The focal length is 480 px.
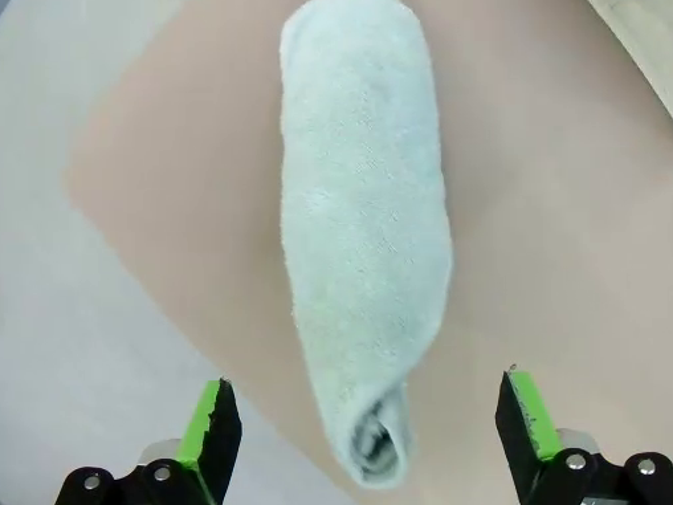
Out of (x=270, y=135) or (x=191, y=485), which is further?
(x=270, y=135)

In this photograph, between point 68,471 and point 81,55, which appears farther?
point 68,471

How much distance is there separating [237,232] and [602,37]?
0.287 meters

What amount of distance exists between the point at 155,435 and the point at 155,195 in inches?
57.11

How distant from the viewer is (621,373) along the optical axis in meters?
0.320

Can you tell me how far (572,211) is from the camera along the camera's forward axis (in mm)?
296

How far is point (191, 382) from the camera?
1422 mm

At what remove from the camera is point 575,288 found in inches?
12.21

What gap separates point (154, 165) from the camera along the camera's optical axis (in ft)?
1.102

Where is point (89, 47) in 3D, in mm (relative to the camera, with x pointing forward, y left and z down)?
(1186, 726, -599)

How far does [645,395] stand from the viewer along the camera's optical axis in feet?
1.057

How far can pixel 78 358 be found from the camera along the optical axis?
148.7 centimetres

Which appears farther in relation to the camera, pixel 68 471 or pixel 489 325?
pixel 68 471

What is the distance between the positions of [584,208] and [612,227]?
26 millimetres

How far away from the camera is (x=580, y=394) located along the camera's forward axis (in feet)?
1.085

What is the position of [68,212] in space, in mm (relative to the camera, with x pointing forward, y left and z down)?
(1336, 839, -125)

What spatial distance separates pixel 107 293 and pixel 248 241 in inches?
48.93

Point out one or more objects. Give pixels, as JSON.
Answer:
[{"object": "teal towel", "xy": [363, 228]}]
